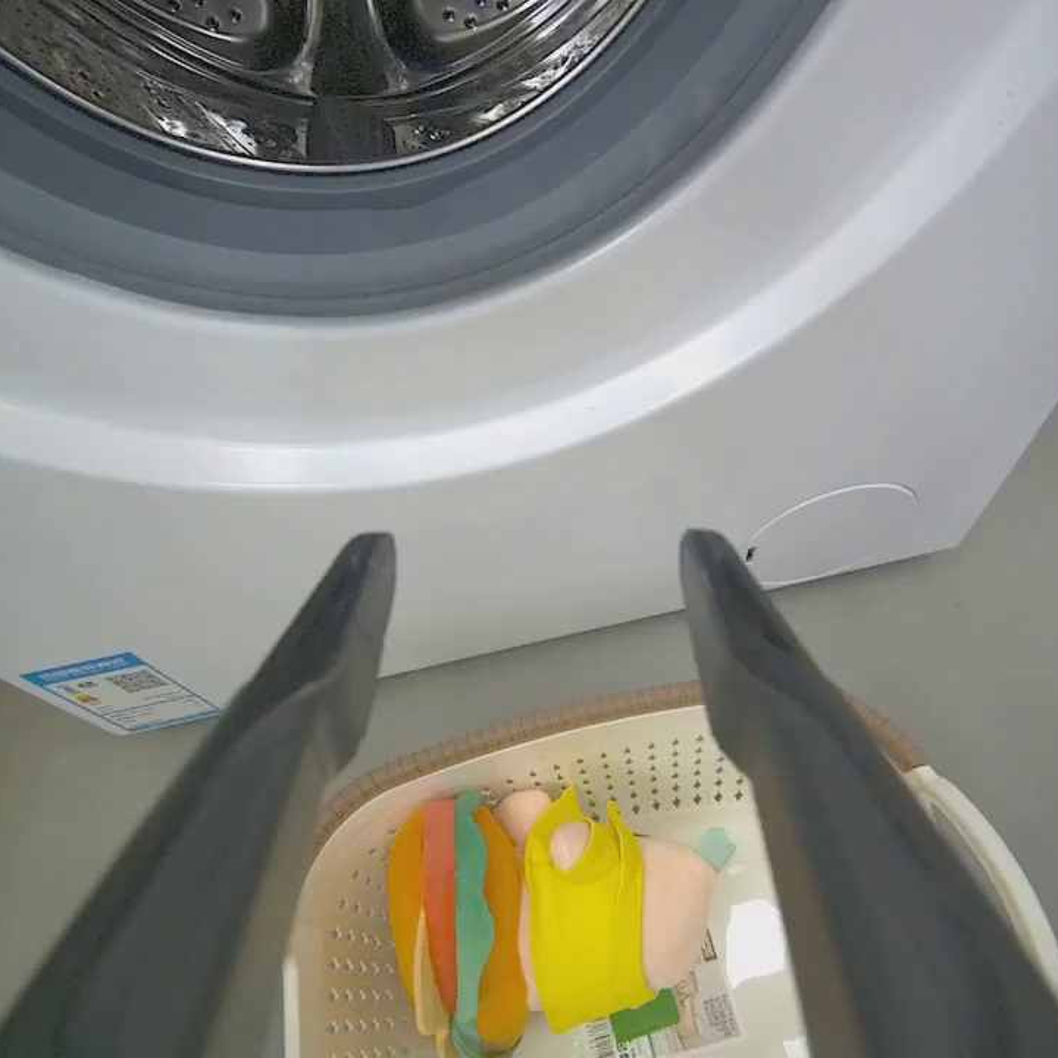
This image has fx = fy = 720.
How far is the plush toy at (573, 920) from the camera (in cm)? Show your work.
Actual size ≈ 15.2 cm
Endpoints: (392, 926), (708, 917)
Apparent size = √((708 - 392)² + (926 - 917)²) = 316 px
Distance = focal length × actual size / apparent size = 720 × 15.2 / 316 = 34.6 cm
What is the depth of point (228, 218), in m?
0.274
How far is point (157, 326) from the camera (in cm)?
26.8
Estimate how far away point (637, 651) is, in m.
0.511
